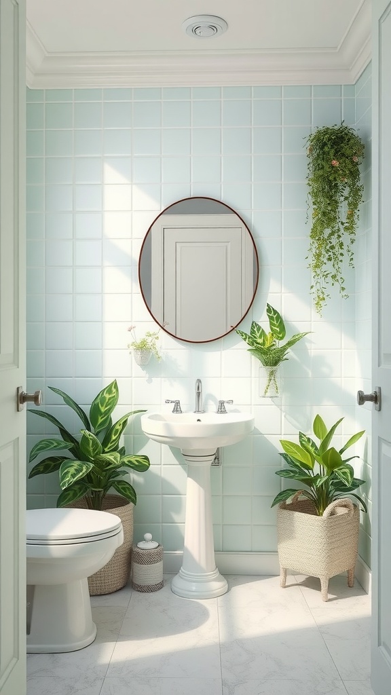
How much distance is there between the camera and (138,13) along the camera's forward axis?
2658mm

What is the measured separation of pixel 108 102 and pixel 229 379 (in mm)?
1591

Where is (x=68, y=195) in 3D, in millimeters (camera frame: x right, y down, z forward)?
(-671, -807, 3191)

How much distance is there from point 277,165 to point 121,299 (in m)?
1.08

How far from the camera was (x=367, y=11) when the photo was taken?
2594 millimetres

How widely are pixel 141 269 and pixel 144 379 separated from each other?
58 cm

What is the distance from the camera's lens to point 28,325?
322 centimetres

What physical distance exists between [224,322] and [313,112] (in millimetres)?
1190

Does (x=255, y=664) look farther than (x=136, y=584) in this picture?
No

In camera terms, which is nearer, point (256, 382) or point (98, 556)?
point (98, 556)

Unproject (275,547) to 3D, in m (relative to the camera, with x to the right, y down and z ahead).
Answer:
(0.42, 1.05, 3.18)

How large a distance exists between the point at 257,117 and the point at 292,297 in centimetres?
96

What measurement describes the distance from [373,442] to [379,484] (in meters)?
0.13

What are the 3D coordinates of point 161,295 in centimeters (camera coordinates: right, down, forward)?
(-18, -27, 317)

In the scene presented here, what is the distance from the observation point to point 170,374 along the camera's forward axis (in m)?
3.19

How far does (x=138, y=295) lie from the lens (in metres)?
3.19

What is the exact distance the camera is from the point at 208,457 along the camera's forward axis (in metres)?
2.90

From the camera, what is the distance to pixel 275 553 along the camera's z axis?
3.17 metres

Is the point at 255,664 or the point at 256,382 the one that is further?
the point at 256,382

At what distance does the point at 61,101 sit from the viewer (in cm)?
318

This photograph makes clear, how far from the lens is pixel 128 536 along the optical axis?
3.02m
